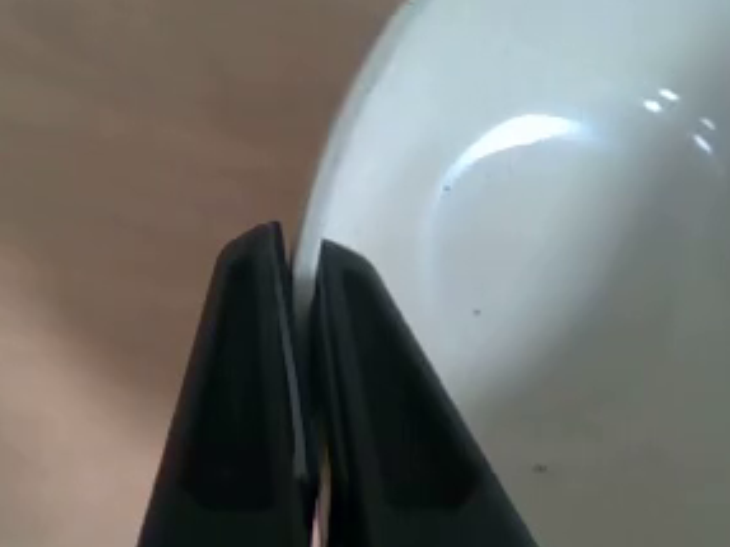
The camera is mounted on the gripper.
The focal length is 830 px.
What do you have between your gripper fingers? The rim of a white dish
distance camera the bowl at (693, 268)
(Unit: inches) 7.0
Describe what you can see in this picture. Two black gripper fingers straddle the rim of a glossy white dish with a few dark specks in it, on a brownish surface.
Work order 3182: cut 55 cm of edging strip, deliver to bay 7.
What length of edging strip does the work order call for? The work order calls for 55 cm of edging strip.
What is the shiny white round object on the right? It is a white dish that looks like a bowl or plate.
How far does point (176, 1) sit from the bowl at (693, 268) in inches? 4.8
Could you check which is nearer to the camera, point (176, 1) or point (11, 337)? point (11, 337)
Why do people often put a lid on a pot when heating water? A lid keeps heat and steam in, so the water boils sooner.
